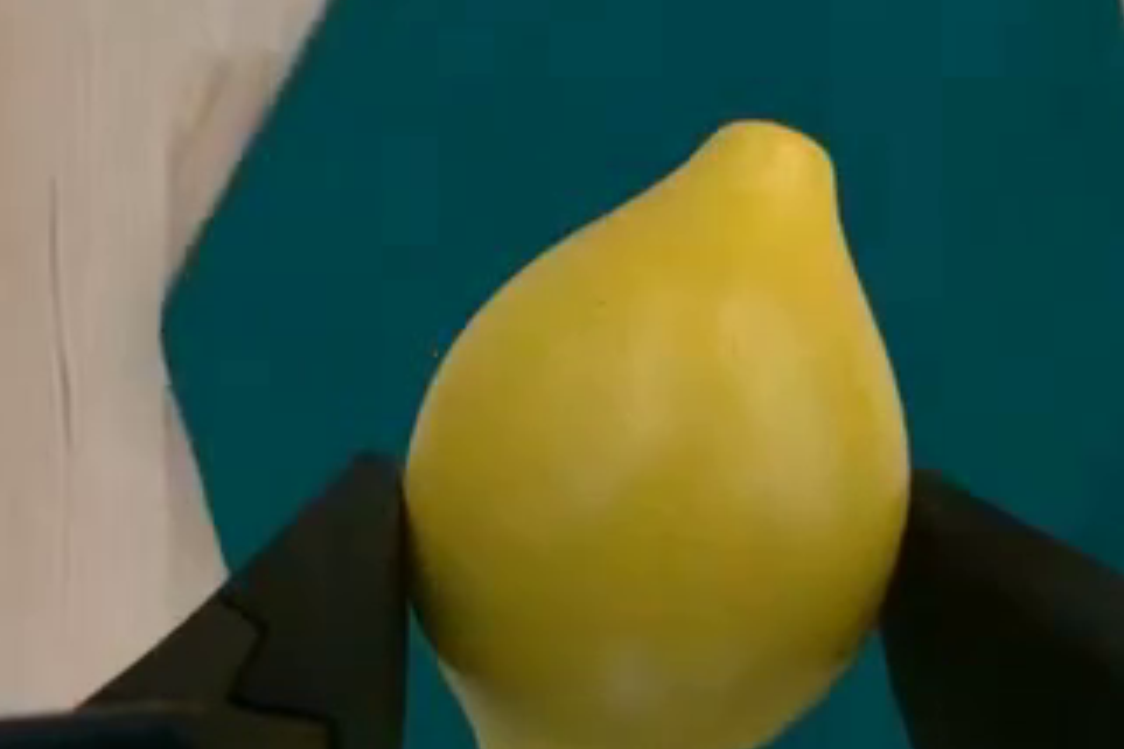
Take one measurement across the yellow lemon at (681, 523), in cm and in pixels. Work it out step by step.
Physical size ≈ 4.4 cm
Edges: (562, 244), (773, 740)
Apparent size = √((773 − 562)² + (740 − 244)²) = 539 px
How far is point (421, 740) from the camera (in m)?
0.264
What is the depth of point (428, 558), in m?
0.092
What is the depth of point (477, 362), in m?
0.093
